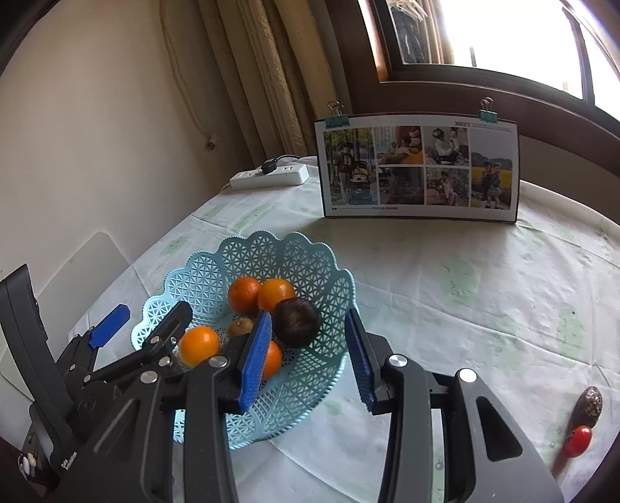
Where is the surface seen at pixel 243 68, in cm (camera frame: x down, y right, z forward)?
(-62.3, -21.6, 59.1)

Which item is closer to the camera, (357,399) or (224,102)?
(357,399)

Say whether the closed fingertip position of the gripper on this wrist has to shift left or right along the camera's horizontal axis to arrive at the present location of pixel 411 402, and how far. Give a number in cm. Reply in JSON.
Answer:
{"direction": "right", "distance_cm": 3.0}

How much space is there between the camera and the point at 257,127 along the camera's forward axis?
0.743 m

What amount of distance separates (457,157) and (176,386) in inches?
13.53

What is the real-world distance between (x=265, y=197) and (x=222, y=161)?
475 mm

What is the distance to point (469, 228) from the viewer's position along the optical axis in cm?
25.8

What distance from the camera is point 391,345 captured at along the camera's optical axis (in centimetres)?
18.2

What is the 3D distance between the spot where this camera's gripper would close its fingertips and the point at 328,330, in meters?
0.063

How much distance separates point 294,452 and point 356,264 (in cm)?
20.0

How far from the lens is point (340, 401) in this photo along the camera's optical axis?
0.157 m

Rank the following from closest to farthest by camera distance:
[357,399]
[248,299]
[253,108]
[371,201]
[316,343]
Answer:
[357,399] → [316,343] → [248,299] → [371,201] → [253,108]

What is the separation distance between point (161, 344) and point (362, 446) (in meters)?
0.151

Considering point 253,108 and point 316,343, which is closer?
point 316,343

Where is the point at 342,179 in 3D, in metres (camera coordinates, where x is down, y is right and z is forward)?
(-0.104, 0.047, 0.315)

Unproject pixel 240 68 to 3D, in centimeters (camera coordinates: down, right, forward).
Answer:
(-62.7, -22.7, 59.4)

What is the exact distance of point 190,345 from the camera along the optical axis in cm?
18.5

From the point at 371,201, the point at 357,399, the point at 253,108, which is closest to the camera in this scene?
the point at 357,399

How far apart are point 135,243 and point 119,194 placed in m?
0.174

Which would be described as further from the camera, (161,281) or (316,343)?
(161,281)

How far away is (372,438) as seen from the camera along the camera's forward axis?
128mm

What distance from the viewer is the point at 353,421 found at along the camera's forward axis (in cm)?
14.2

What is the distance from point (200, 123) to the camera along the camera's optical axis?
678 mm

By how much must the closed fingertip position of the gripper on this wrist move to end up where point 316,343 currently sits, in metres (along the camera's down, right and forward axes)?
(0.037, 0.006, 0.060)

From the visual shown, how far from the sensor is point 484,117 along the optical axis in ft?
0.667

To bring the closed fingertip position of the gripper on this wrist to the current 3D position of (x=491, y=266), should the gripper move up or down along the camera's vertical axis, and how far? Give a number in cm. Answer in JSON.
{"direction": "up", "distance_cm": 2.4}

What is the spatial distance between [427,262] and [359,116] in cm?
20.2
